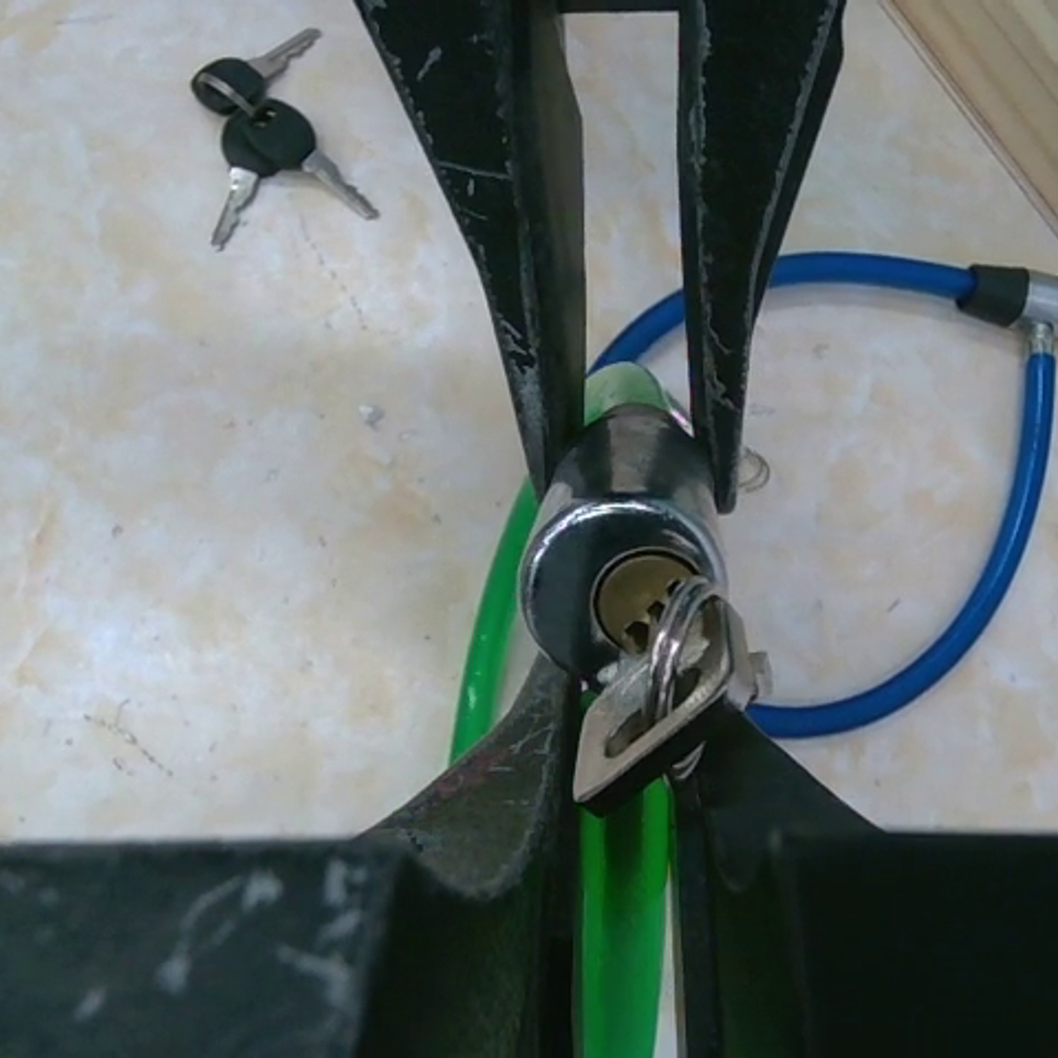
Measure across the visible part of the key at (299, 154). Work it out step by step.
Physical size ≈ 5.4 cm
Opposite edges: (255, 110), (363, 217)
Size in pixels = √((363 - 255)² + (217 - 110)²) = 152 px
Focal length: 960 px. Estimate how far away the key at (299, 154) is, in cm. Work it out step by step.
Depth = focal length · physical size / size in pixels = 960 · 5.4 / 152 = 34.1 cm
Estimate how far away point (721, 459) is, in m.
0.14
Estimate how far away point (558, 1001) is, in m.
0.08
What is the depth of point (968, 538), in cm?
38.2
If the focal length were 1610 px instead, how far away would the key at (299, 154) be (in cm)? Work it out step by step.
Depth = focal length · physical size / size in pixels = 1610 · 5.4 / 152 = 57.2 cm
